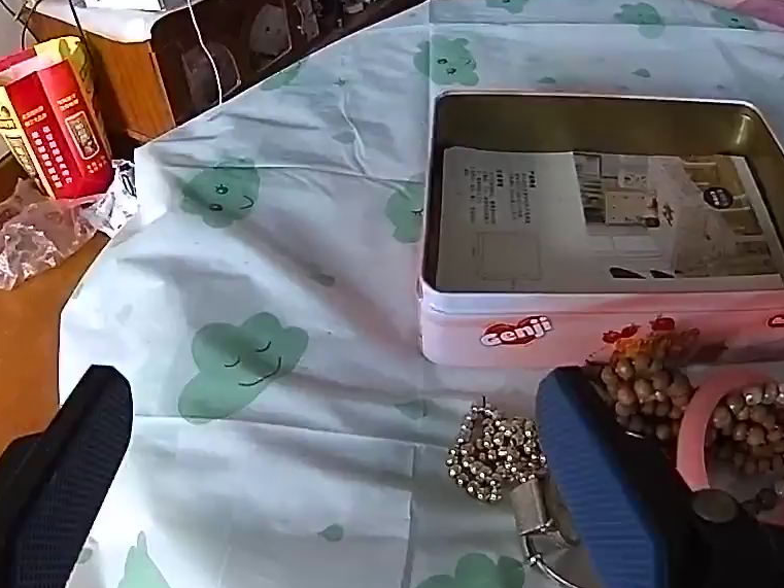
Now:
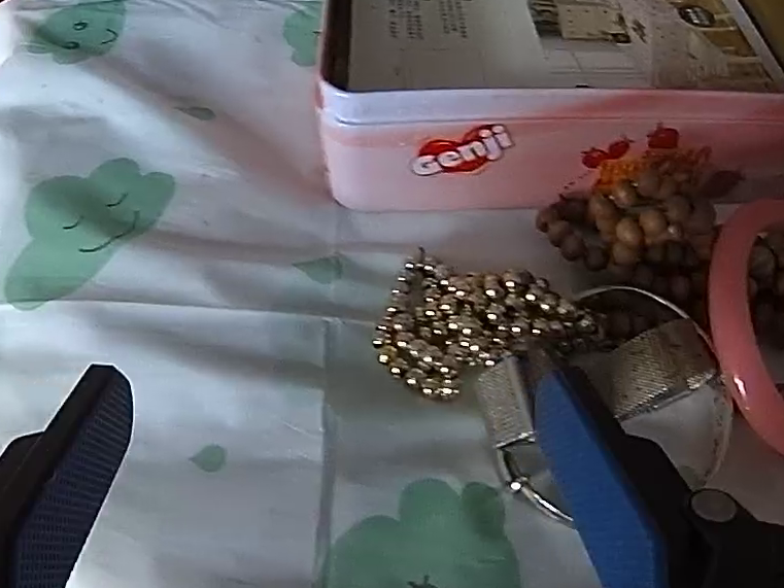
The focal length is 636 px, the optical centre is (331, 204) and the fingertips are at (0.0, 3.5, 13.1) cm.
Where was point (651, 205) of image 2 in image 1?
[643, 378]
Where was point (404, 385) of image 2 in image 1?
[465, 492]
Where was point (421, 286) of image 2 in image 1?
[481, 424]
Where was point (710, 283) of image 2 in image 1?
[680, 433]
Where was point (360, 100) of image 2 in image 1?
[447, 297]
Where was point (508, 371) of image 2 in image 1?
[532, 487]
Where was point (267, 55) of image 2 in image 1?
[374, 230]
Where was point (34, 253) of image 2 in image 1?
[201, 382]
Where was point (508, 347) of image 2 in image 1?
[536, 470]
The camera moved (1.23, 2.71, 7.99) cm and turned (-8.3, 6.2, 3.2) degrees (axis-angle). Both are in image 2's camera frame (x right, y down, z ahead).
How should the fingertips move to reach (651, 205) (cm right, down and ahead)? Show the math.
Same point in image 1: (643, 378)
Lens distortion: too large to triangulate
Estimated depth ≈ 15.5 cm
Right of the camera ≈ 8.6 cm
Down from the camera ≈ 0.0 cm
From the fingertips = (right, down, depth) − fingertips = (8.6, 0.0, 15.5) − (0.0, 3.5, 13.1) = (8.6, -3.5, 2.4) cm
Would the fingertips close on that exact spot? no
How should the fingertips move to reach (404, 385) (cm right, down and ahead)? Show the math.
Same point in image 1: (465, 492)
Lens distortion: too large to triangulate
Estimated depth ≈ 15.7 cm
Right of the camera ≈ 1.9 cm
Down from the camera ≈ 4.6 cm
From the fingertips = (right, down, depth) − fingertips = (1.9, 4.6, 15.7) − (0.0, 3.5, 13.1) = (1.9, 1.1, 2.6) cm
Would the fingertips close on that exact spot? no
